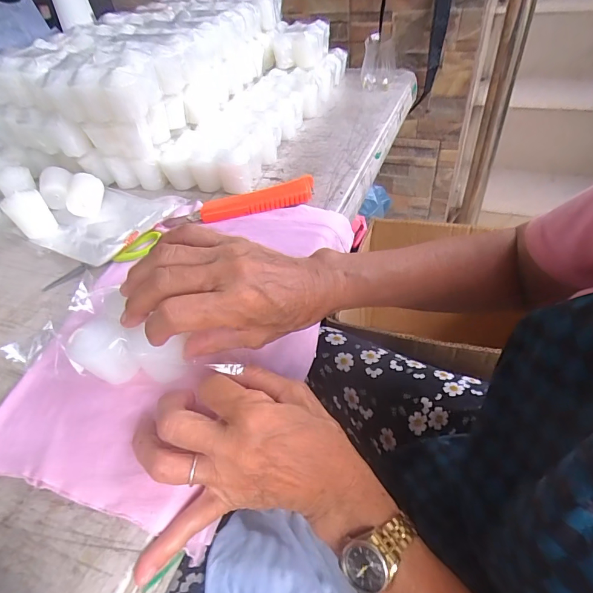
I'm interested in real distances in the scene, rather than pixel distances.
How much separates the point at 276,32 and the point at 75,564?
766 mm

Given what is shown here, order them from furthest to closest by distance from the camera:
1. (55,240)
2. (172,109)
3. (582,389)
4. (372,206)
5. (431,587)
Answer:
(372,206), (172,109), (55,240), (431,587), (582,389)

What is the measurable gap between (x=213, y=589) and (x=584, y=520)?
291mm

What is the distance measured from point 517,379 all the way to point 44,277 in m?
0.427

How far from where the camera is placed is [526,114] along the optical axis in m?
1.177

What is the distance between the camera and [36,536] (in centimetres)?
22.6

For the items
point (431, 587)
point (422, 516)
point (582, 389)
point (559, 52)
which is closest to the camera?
point (582, 389)

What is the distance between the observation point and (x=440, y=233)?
0.705 m

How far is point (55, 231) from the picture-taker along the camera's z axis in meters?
0.448

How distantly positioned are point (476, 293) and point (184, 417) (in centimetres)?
24.5

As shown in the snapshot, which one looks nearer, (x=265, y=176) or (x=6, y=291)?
(x=6, y=291)

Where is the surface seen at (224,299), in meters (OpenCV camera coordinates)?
(-0.043, 0.002, 0.234)

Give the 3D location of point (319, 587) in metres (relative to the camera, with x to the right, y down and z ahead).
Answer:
(0.018, 0.229, 0.307)

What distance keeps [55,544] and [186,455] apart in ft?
0.283

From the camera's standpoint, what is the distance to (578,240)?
0.847 feet

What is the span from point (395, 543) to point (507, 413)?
0.103 meters

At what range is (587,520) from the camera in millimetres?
133

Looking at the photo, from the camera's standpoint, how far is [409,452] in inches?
15.66

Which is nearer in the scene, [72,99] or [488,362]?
[72,99]

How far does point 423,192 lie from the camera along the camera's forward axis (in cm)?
101.5

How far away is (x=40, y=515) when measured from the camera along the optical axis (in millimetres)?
233

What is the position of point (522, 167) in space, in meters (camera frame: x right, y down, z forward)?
(0.758, -0.431, 1.298)

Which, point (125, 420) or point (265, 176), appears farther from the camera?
point (265, 176)
